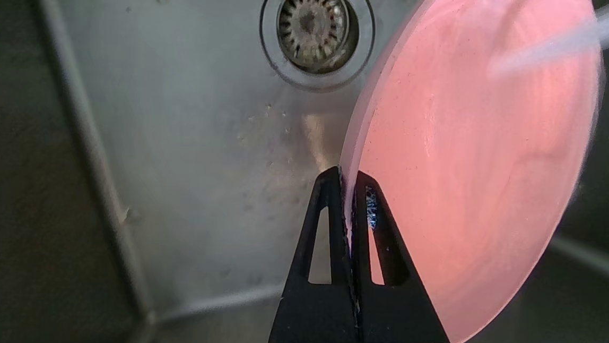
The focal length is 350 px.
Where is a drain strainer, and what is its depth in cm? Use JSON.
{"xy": [315, 27], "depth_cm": 34.6}
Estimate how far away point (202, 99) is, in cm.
33.8
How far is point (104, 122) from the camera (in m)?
0.322
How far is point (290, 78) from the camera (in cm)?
35.1
